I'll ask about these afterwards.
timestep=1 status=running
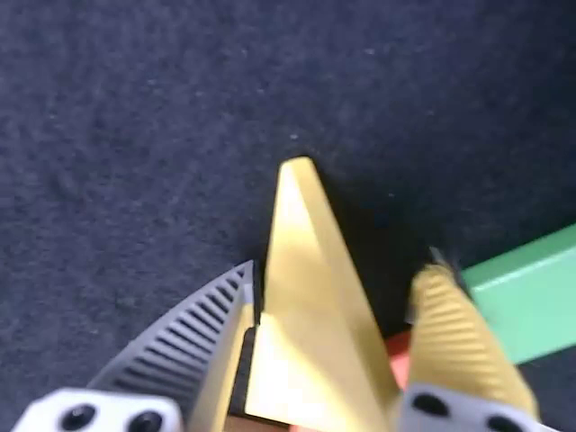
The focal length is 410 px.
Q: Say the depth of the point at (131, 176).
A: Roughly 3.4 inches.
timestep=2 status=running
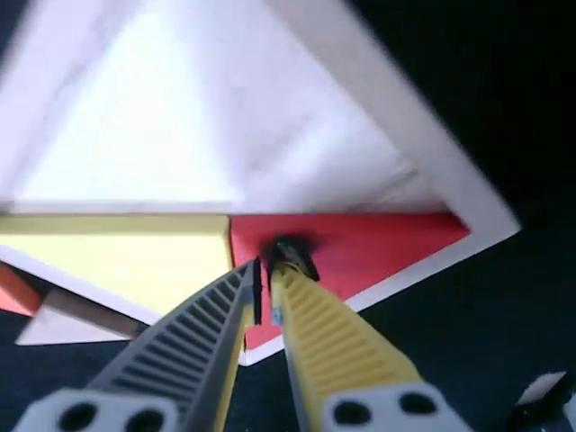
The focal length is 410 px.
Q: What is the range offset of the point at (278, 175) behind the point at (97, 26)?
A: 1.1 inches behind.
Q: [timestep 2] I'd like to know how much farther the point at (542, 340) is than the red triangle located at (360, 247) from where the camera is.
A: Around 1.6 inches, I think.
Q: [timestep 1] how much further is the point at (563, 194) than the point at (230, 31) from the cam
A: Around 0.8 inches, I think.
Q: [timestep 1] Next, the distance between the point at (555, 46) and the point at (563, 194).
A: Somewhere around 1.3 inches.
